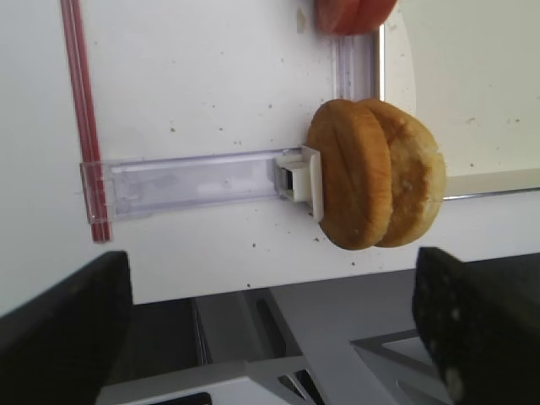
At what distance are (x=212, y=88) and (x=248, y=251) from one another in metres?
0.114

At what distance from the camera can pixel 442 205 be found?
0.314 m

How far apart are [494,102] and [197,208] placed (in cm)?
22.7

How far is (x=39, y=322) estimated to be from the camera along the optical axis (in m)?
0.077

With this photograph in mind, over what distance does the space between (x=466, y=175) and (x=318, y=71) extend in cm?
13.7

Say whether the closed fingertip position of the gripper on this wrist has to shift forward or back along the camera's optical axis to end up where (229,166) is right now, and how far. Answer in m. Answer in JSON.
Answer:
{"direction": "forward", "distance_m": 0.156}

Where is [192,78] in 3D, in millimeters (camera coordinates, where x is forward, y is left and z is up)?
(263, 50, 66)

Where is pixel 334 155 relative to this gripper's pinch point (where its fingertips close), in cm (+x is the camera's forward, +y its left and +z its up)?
(10.8, -3.4, 4.3)

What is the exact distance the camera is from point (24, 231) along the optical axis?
0.259 metres

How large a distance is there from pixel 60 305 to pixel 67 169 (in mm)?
196

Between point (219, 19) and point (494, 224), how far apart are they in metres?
0.255

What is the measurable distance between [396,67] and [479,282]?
224 mm

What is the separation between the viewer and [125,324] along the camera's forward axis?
100 millimetres

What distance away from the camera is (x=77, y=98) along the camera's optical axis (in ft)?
0.826

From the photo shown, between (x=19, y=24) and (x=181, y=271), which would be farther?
(x=181, y=271)

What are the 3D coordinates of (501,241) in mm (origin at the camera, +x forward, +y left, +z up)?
(330, -182, -47)

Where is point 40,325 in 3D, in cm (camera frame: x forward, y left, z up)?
(7.6, 4.2, -2.6)

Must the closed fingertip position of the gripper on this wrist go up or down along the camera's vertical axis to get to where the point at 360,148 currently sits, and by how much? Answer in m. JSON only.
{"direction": "up", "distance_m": 0.045}

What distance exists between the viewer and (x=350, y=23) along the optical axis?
227 millimetres

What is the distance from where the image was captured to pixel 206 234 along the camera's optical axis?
0.927ft

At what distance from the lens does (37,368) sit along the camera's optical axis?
0.208 ft

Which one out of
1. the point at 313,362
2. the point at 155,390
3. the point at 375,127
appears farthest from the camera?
the point at 313,362

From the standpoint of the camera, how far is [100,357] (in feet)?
0.284

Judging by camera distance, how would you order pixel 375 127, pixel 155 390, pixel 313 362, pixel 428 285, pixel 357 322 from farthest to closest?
pixel 357 322 > pixel 313 362 > pixel 155 390 > pixel 375 127 > pixel 428 285

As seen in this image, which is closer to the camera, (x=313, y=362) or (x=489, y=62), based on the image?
(x=489, y=62)

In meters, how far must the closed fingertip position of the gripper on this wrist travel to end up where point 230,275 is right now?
0.177
